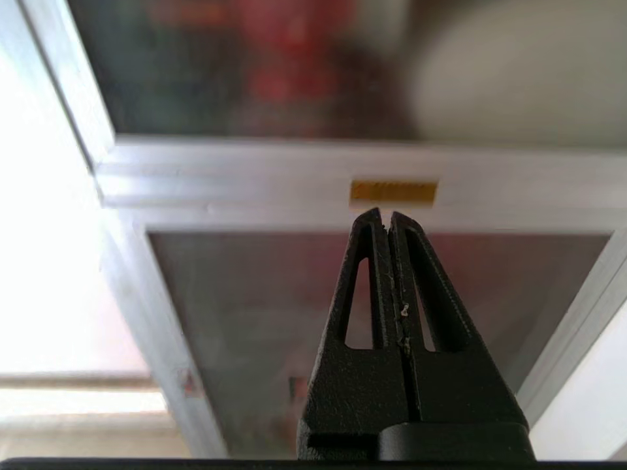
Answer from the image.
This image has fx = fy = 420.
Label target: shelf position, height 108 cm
Need depth of the gold plate seen at (x=394, y=192) from the camera. Give it in mm. Just the number. Answer: 455
i need the depth for the silver crossbar seen at (x=257, y=177)
Give it in mm. Just the number. Answer: 453
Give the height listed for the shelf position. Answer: 108 cm
In three-dimensional space, how far apart are the silver crossbar seen at (x=257, y=177) and the gold plate seen at (x=394, y=192) in mm? Just the number. Answer: 145
Along the viewing direction, how far away is the spot at pixel (x=213, y=115) in mm? Just the number. Answer: 414
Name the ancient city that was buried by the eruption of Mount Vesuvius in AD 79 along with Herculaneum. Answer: Pompeii
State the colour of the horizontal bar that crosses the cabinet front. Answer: The horizontal bar is silver.
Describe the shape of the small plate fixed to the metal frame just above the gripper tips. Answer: It is a thin, wide rectangle.
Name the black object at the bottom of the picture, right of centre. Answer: A gripper
